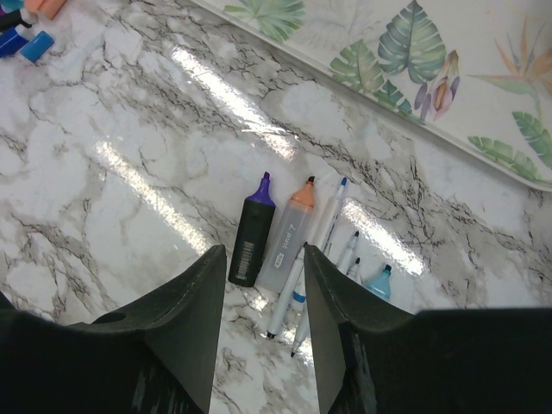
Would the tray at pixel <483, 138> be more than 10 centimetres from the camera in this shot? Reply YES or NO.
YES

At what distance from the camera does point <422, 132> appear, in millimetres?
288 millimetres, roughly.

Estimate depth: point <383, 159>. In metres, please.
It's about 0.291 metres away.

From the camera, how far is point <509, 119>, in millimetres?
Roughly 275 millimetres.

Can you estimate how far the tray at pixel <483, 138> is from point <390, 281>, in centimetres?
About 14.2 centimetres apart.

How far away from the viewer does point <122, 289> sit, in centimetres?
That's 31.4 centimetres.

